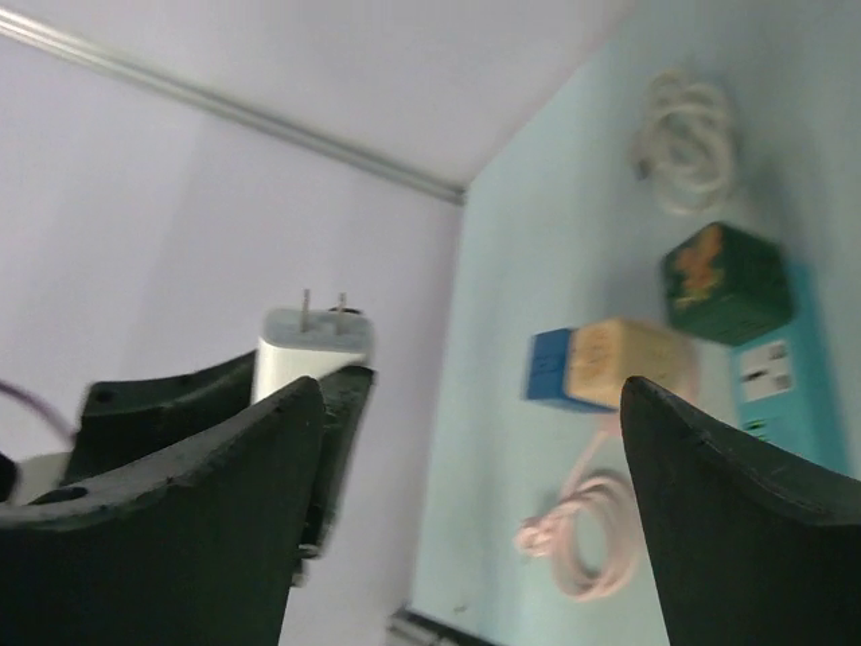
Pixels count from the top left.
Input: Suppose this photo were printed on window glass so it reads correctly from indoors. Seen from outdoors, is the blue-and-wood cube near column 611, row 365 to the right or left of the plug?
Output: left
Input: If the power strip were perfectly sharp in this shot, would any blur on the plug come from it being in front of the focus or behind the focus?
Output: in front of the focus
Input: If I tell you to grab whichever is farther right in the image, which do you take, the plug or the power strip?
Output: the power strip
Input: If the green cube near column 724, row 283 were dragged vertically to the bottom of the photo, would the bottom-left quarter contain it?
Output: no
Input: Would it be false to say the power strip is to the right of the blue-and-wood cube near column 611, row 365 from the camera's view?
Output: no
